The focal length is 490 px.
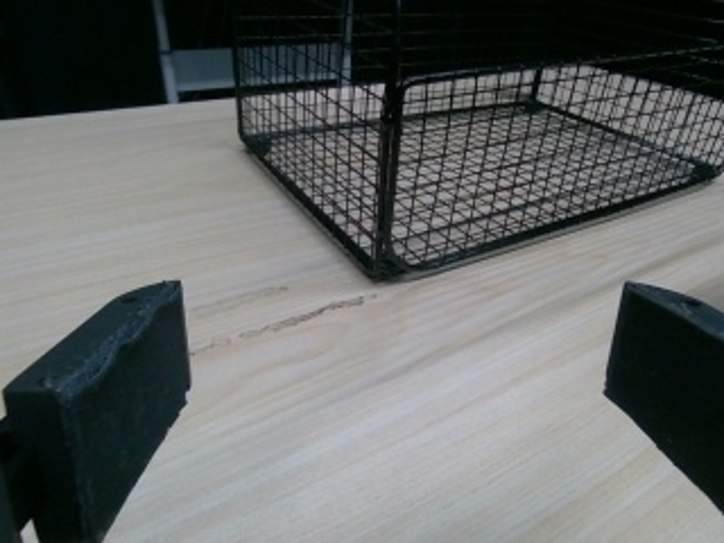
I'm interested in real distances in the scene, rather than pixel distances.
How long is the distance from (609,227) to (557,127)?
0.192 m

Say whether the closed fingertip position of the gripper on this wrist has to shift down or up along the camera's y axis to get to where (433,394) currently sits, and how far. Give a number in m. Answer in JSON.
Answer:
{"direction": "down", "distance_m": 0.041}

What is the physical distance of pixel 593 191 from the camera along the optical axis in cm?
35.8

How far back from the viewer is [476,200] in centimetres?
33.0

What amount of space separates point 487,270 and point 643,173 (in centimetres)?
20.9

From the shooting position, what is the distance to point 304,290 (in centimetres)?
24.0

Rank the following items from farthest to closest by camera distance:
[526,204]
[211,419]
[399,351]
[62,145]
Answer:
1. [62,145]
2. [526,204]
3. [399,351]
4. [211,419]

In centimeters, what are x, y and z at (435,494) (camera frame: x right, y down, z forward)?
(2.4, 7.2, 15.8)

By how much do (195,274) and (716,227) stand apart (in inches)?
13.02

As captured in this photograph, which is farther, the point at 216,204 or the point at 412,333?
the point at 216,204

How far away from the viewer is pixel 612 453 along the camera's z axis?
0.174 m

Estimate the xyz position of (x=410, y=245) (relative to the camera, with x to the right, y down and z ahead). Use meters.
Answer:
(0.027, -0.015, 0.276)

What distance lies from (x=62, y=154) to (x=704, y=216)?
0.458m

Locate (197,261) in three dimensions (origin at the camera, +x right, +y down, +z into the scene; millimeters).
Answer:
(-85, -5, 255)

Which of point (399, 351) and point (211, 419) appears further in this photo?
point (399, 351)

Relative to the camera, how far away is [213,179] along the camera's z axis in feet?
1.094

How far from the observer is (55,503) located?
61 millimetres

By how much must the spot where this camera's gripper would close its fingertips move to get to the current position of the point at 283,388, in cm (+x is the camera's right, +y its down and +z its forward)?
(-3.8, 3.8, 7.7)

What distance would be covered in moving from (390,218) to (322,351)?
6.5 cm

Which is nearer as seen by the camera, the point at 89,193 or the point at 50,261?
the point at 50,261

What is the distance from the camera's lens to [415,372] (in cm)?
20.1

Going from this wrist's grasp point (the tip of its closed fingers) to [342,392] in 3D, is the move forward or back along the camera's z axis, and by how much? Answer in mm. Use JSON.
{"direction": "forward", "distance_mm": 76}

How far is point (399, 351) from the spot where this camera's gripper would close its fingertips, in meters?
0.101

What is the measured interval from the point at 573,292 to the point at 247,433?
17.7 cm

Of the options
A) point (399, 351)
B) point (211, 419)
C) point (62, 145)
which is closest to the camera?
point (211, 419)

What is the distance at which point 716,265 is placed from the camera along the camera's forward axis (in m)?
0.286

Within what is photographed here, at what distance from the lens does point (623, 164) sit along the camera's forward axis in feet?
1.329
